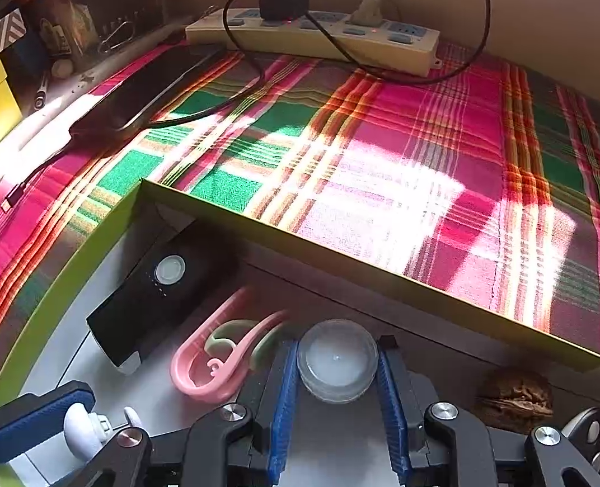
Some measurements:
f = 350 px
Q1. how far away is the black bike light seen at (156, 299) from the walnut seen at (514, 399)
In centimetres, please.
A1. 13.2 centimetres

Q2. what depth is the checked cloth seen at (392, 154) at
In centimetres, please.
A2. 19.3 centimetres

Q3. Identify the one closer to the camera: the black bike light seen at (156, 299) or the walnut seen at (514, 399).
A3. The walnut

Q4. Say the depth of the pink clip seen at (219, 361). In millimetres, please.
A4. 111 millimetres

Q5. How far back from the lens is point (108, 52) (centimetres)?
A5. 35.8 centimetres

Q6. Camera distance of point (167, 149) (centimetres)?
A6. 21.1 centimetres

